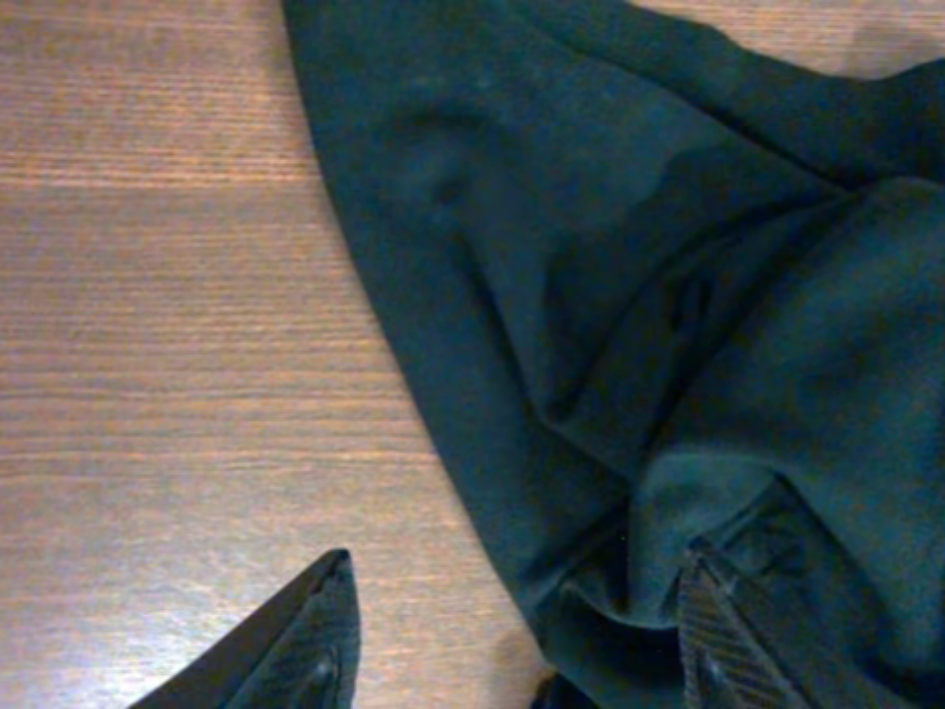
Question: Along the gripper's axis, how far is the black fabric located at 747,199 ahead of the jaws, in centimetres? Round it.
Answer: 17 centimetres

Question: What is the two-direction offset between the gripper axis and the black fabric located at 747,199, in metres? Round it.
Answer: right: 0.08 metres; up: 0.02 metres

